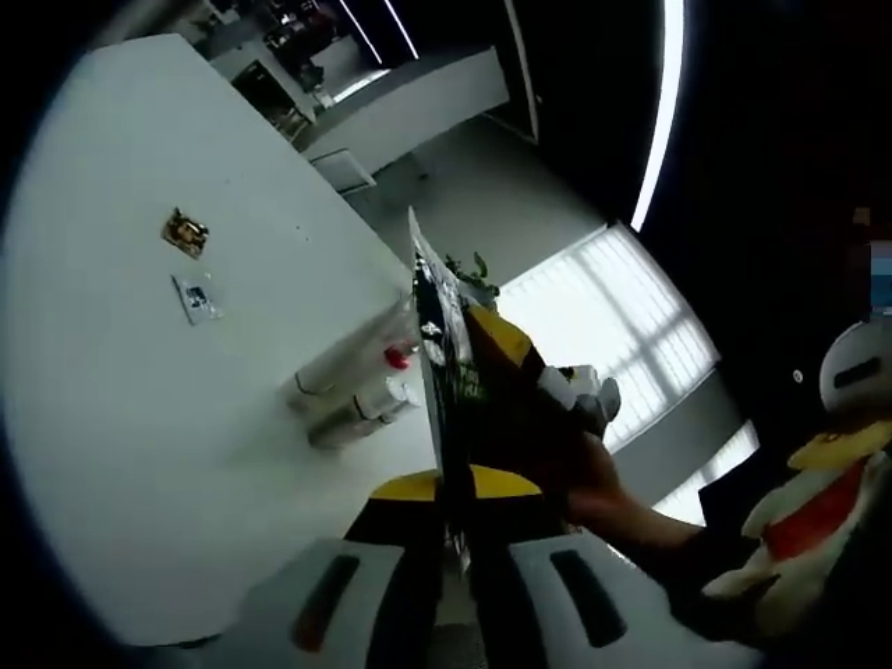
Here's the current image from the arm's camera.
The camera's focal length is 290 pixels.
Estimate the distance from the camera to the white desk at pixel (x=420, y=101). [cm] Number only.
220.1
